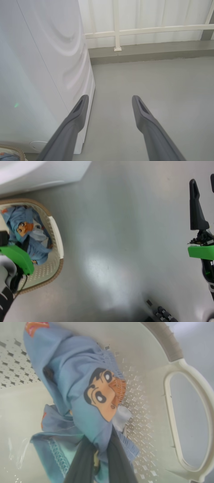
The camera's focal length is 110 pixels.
(1) How far does the spot at x=186, y=400 sit from the spot at x=24, y=399, in centimeters? Answer in a sentence.
Solution: The distance is about 38.7 cm.
(2) Which one's further back, the spot at x=24, y=399 or the spot at x=150, y=343? Tell me briefly.
Solution: the spot at x=24, y=399
(3) Give the 3D distance separating the spot at x=176, y=356 and the spot at x=0, y=477. In centimeters, please. Answer in a sentence.
Solution: It's about 30.5 cm.
(4) Of the spot at x=186, y=400 and the spot at x=0, y=477, which sits deeper in the scene? Answer in a sentence.
Solution: That's the spot at x=186, y=400.
(5) Figure out whether the spot at x=137, y=360 or the spot at x=205, y=389 is nearer the camera. Answer in a sentence.
Solution: The spot at x=205, y=389 is closest.
(6) Tell me the distance between the camera and the spot at x=176, y=356. In centimeters, please. Tell me briefly.
Solution: Roughly 10.3 cm.
